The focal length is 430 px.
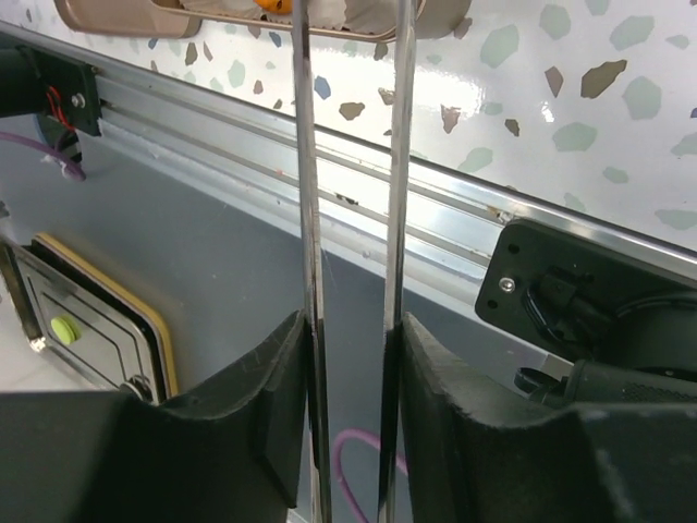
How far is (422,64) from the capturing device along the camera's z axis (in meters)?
0.23

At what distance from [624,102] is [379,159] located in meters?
0.14

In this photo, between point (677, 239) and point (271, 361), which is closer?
point (271, 361)

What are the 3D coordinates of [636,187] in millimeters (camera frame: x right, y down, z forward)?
(134, -39, 204)

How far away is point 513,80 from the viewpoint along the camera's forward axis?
0.701ft

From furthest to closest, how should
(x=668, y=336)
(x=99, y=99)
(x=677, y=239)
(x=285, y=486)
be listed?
(x=99, y=99)
(x=677, y=239)
(x=668, y=336)
(x=285, y=486)

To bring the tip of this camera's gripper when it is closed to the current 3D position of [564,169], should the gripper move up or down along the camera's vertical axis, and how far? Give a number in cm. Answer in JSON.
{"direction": "up", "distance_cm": 6.8}

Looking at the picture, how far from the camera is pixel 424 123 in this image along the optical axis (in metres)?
0.25

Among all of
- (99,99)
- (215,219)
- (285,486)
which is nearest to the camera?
(285,486)

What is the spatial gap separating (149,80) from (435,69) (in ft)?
0.87

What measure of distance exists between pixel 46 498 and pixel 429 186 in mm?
252

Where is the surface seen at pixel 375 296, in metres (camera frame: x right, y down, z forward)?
(0.013, 0.022, 0.323)

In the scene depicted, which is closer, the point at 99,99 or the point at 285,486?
the point at 285,486

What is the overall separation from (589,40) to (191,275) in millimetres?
400

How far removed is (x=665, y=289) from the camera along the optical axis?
0.668 ft

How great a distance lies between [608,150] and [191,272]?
391mm

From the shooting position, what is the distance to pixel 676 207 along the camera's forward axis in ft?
0.65

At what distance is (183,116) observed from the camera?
362 millimetres

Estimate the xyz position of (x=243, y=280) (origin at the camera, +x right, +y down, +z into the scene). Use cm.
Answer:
(-10.8, 1.2, 40.7)

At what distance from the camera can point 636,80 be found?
0.19 metres

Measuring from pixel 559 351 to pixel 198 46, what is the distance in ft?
1.08

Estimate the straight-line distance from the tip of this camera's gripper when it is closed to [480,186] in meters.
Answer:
0.14

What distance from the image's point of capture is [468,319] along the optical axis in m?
0.29

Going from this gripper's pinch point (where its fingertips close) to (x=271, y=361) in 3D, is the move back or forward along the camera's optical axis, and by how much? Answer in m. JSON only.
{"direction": "back", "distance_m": 0.054}

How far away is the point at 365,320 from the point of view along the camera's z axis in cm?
33.8

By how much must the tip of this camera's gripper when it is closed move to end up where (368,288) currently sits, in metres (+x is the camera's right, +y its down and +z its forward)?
(0.010, -0.003, 0.173)

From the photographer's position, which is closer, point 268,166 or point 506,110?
point 506,110
